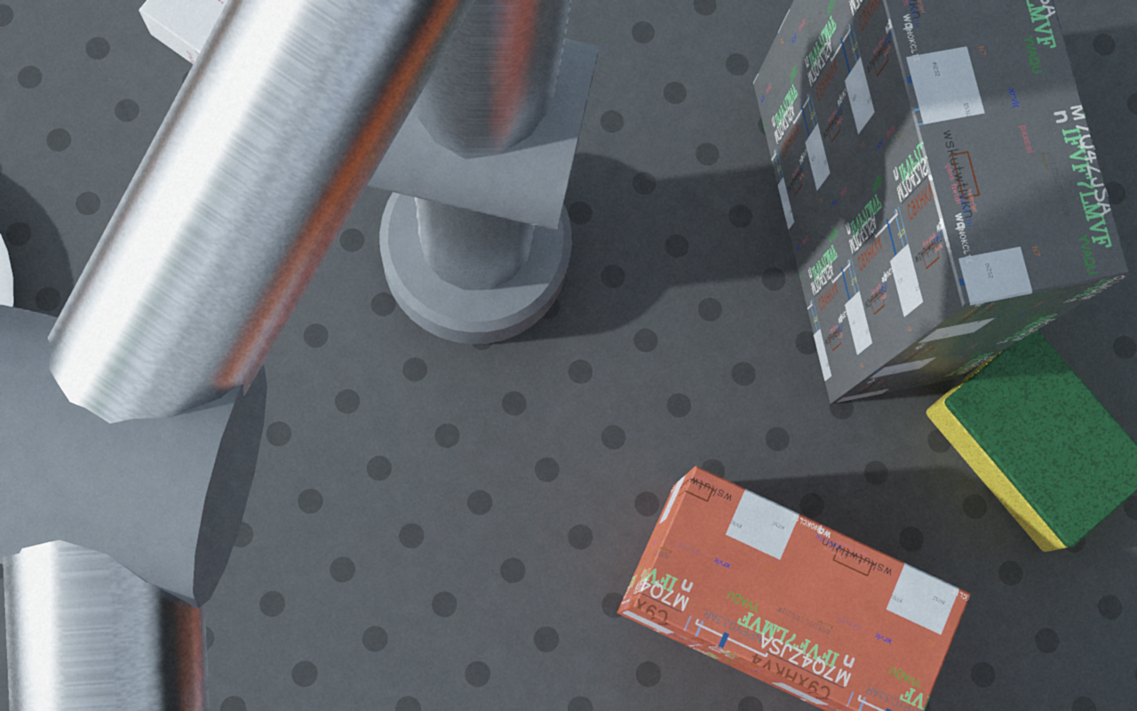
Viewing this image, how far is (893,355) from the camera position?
2.120ft

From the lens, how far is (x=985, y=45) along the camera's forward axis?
576 millimetres

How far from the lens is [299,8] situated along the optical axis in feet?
1.196

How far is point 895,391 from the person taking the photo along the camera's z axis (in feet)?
2.500

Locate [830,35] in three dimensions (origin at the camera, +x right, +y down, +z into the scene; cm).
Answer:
(10.7, -13.0, 64.8)

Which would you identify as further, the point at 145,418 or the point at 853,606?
the point at 853,606

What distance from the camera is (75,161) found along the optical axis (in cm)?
75.8

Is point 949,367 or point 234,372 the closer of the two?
point 234,372

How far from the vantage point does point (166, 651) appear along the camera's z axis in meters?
0.410

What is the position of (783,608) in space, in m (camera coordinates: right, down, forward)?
(0.090, 0.106, 0.664)

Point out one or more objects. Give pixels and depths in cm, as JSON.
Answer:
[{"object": "sponge", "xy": [1040, 442], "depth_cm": 72.5}]

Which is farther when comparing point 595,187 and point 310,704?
point 595,187

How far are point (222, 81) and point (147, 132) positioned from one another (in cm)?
40.9

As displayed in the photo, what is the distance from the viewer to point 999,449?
72.3 cm

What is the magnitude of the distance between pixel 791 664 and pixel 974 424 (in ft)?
0.487

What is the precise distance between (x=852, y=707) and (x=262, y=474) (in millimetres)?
285

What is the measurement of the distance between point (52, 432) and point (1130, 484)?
1.663 feet

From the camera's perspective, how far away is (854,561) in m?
0.670
